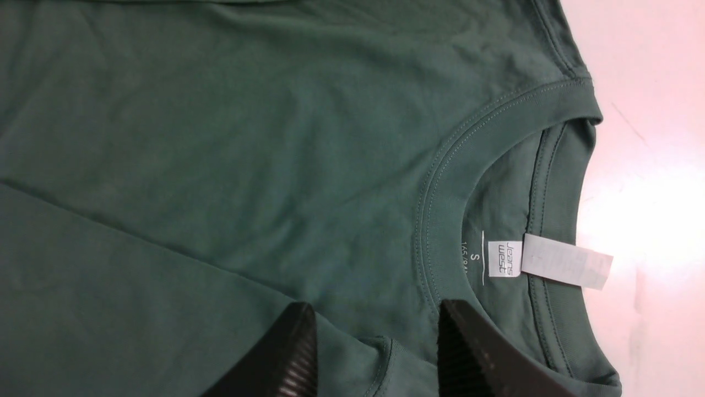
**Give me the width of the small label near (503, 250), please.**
1.9 cm.

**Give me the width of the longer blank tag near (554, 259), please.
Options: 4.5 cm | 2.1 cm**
2.1 cm

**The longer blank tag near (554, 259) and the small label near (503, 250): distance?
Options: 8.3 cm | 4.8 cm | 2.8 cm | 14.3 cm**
2.8 cm

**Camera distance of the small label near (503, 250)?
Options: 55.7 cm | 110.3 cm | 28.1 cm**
28.1 cm

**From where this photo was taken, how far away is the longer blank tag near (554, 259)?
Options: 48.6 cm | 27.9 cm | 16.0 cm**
27.9 cm

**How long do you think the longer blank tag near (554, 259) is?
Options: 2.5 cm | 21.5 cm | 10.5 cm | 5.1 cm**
5.1 cm

